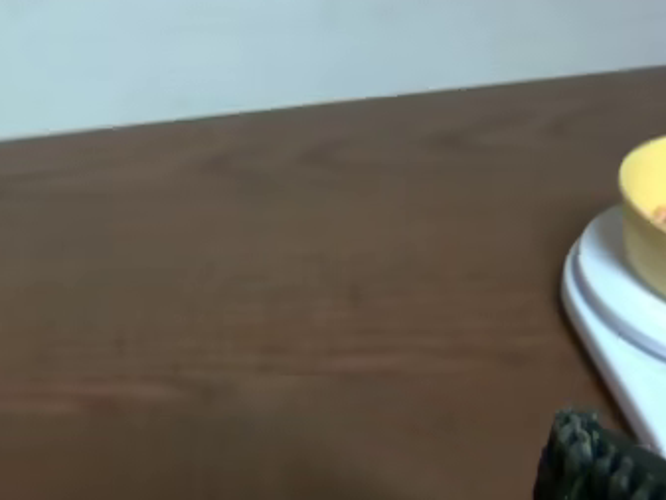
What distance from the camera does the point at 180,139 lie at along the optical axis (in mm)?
565

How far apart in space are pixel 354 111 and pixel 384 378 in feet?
1.053

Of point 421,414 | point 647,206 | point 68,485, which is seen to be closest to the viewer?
point 68,485

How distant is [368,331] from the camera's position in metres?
0.368

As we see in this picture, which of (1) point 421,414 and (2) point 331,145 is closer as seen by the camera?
(1) point 421,414

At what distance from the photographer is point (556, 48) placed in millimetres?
628

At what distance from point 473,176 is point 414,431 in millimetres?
243

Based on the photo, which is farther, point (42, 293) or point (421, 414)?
point (42, 293)

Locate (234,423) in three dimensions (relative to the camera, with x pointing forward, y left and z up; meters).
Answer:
(0.315, 0.050, -0.086)

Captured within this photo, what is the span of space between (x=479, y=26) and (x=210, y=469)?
47.2 cm

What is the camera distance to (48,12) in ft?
1.706

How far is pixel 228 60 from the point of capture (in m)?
0.575

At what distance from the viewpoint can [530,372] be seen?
1.124ft

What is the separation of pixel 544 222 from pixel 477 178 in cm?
6.7

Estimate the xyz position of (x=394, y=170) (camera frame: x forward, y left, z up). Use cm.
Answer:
(50.8, -4.5, 6.2)

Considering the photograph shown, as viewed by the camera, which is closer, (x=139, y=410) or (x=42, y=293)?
(x=139, y=410)

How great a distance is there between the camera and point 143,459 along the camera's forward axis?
29.8cm

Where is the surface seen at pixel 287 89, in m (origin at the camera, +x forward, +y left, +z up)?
(0.602, 0.044, 0.151)

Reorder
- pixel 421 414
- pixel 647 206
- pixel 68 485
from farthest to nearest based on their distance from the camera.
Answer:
pixel 647 206 > pixel 421 414 > pixel 68 485

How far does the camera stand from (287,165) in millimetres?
522

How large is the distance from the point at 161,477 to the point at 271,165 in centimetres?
29.2

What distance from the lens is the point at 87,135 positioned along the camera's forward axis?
58.0 cm

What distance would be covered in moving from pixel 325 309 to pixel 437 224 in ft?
0.372
